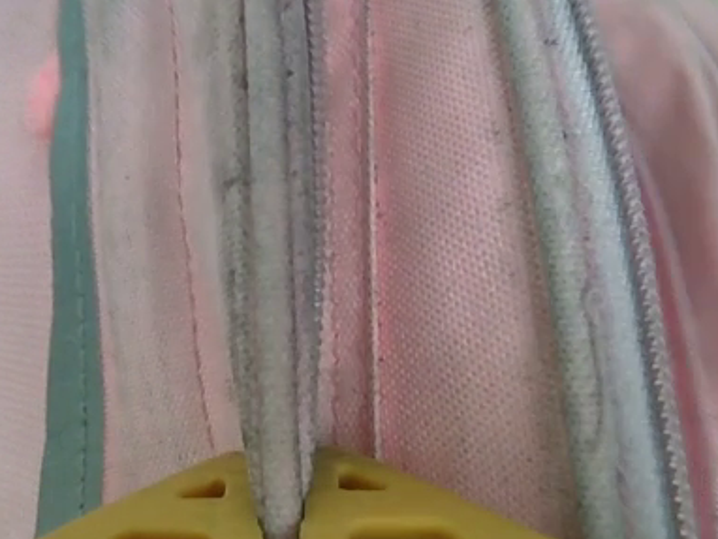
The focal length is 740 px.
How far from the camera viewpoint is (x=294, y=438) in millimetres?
78

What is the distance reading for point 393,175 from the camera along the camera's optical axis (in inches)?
3.95

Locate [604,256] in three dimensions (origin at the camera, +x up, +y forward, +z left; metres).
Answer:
(0.002, 0.090, -0.029)

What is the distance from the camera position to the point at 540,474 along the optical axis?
90 millimetres

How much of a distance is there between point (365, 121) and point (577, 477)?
0.052 metres

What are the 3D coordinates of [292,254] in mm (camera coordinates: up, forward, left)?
(2, 83, 8)

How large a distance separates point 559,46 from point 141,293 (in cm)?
7.9

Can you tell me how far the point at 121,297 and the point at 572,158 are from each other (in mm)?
82

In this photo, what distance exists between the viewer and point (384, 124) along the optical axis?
10.2cm

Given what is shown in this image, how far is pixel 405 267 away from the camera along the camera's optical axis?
98 millimetres

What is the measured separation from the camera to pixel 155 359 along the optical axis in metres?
0.125

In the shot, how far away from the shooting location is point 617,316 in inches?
3.54

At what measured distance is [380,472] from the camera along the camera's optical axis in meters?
0.084

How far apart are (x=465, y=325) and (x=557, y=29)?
38mm

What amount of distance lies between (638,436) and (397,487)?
0.029 meters

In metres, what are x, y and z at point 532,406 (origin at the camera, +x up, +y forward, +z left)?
(-0.016, 0.091, -0.020)

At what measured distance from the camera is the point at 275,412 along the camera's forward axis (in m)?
0.078
